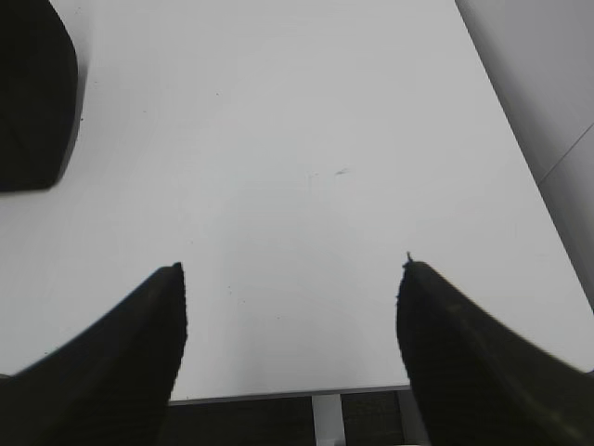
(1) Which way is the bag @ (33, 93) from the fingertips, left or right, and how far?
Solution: Left by 18.9 cm
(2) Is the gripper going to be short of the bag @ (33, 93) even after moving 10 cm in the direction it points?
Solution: Yes
